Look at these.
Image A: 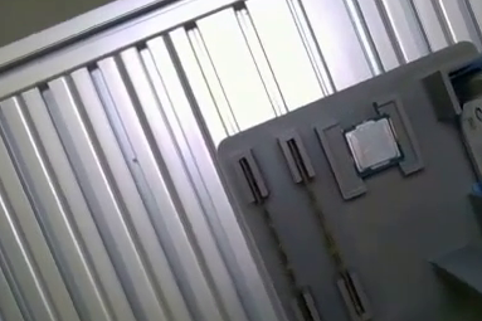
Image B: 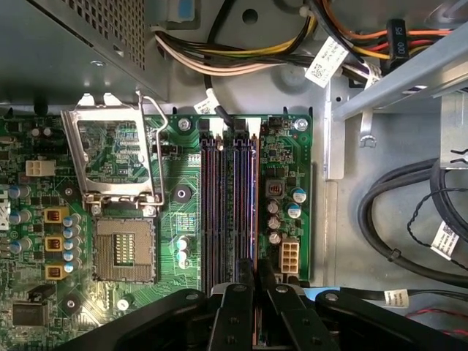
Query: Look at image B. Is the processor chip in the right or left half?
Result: Left.
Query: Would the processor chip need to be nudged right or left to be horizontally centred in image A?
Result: Left.
